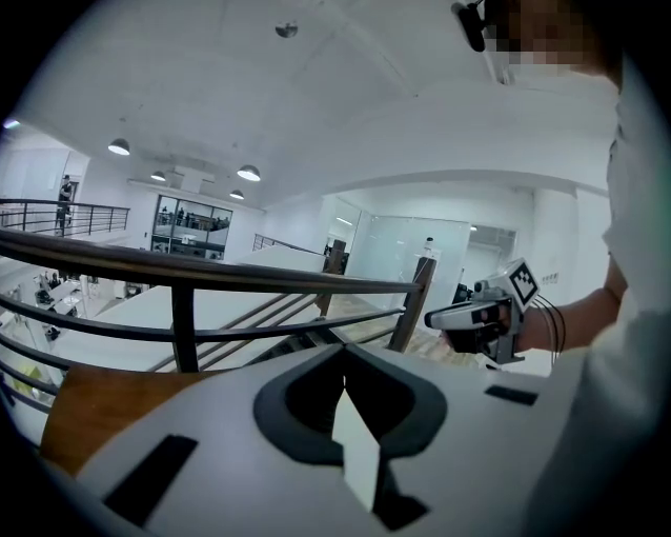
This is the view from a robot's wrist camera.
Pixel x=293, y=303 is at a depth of 221 cm.
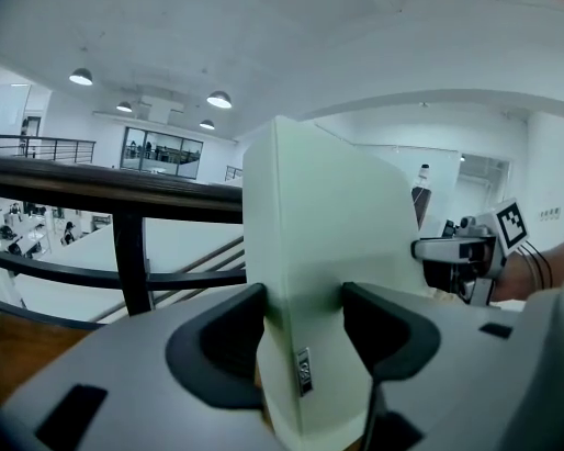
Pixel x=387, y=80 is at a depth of 113 cm.
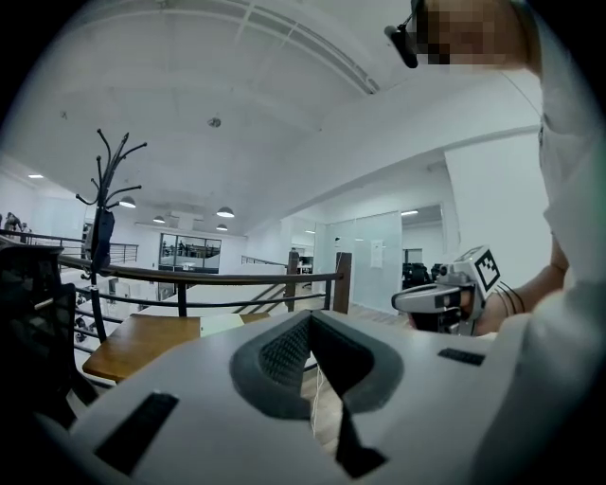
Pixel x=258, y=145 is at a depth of 284 cm.
